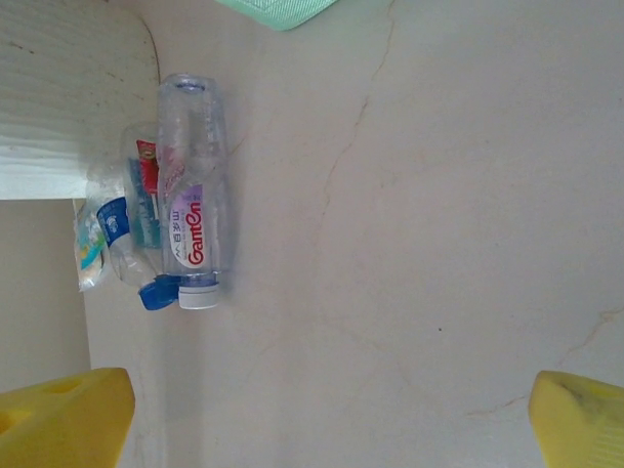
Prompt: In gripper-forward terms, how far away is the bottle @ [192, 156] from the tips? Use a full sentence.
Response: In the pointing direction, the distance still to close between the jaws and the bottle @ [192, 156] is 23.5cm.

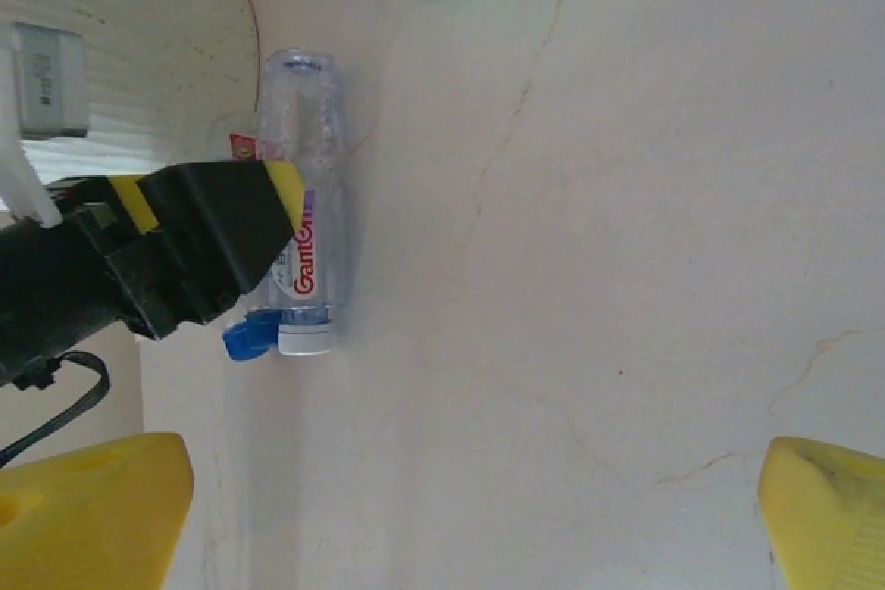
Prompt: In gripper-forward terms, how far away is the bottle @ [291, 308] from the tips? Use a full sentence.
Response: In the pointing direction, the distance still to close between the jaws and the bottle @ [291, 308] is 21.8cm.

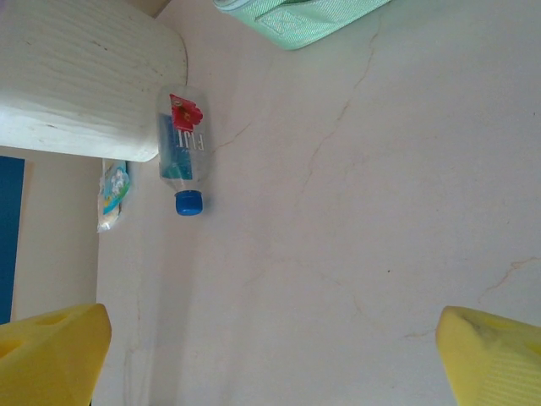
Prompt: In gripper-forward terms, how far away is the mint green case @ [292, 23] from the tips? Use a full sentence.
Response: In the pointing direction, the distance still to close between the jaws and the mint green case @ [292, 23] is 24.7cm.

